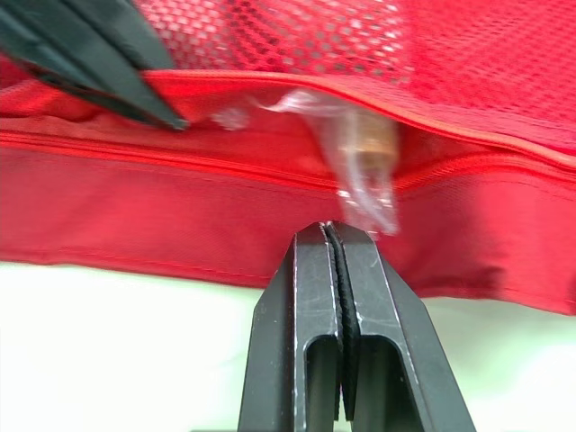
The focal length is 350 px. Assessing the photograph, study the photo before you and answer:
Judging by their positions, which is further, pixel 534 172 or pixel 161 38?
pixel 161 38

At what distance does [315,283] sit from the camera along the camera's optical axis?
6.6 centimetres

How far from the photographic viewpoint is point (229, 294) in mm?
98

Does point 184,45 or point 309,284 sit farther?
point 184,45

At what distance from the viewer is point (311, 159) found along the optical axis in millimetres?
105

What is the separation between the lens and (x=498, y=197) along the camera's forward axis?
0.265 ft

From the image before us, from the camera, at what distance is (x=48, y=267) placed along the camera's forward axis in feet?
0.328

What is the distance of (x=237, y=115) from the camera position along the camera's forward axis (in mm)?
104

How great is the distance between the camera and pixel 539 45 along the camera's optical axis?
0.129 metres

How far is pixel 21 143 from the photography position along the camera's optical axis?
0.369 ft

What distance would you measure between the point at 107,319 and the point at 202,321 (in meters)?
0.027

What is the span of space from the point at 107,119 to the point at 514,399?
0.144 m

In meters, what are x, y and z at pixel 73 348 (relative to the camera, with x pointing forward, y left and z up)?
(0.096, 0.059, -0.037)

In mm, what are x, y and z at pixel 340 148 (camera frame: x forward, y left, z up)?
(99, -15, 19)

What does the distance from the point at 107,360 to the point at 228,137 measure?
7.2cm

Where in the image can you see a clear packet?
(359,171)

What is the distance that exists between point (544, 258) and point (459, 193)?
0.023 m
